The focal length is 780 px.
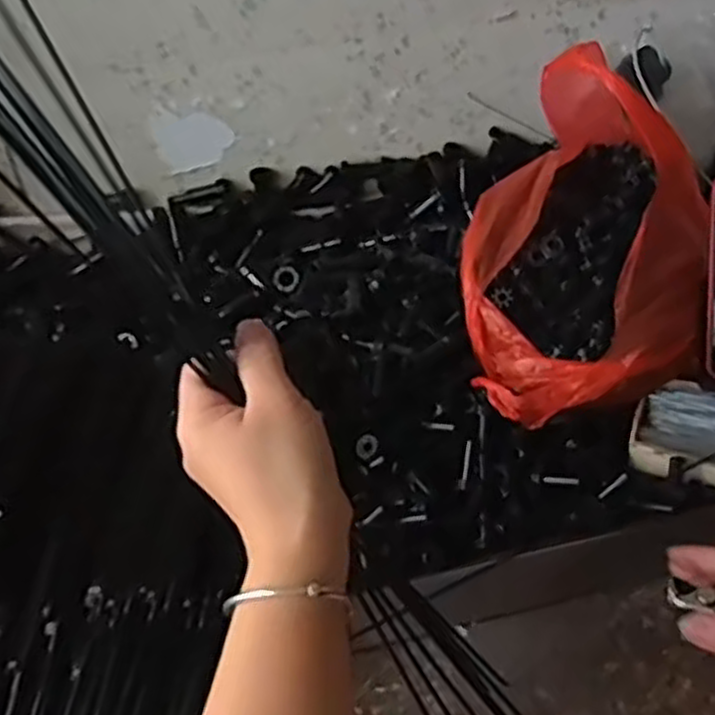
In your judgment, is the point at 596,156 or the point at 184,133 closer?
the point at 596,156

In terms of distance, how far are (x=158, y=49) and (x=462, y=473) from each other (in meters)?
0.535

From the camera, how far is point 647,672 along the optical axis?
491 millimetres

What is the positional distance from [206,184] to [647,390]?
55.4cm

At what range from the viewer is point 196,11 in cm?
79.6

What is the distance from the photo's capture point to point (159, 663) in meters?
0.501

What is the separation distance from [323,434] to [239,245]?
0.523 m

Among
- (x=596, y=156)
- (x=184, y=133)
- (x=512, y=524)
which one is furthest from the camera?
(x=184, y=133)

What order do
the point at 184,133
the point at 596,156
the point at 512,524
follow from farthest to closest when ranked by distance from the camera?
the point at 184,133
the point at 596,156
the point at 512,524

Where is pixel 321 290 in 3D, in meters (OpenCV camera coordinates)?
(-0.029, -0.064, 0.734)

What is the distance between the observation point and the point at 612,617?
20.72 inches

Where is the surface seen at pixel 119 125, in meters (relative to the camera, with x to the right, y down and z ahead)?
(-0.241, -0.246, 0.856)

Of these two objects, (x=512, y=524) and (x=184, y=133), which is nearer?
(x=512, y=524)

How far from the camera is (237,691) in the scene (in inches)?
12.67

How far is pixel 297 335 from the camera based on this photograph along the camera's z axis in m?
0.691

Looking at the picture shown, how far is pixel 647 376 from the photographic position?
608mm

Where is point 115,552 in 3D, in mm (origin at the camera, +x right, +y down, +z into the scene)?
(-153, 126, 565)

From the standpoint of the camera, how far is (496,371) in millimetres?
630

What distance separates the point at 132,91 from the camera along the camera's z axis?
33.04 inches

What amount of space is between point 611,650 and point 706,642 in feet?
0.334

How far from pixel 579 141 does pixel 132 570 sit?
493 mm

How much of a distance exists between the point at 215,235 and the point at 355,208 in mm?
153
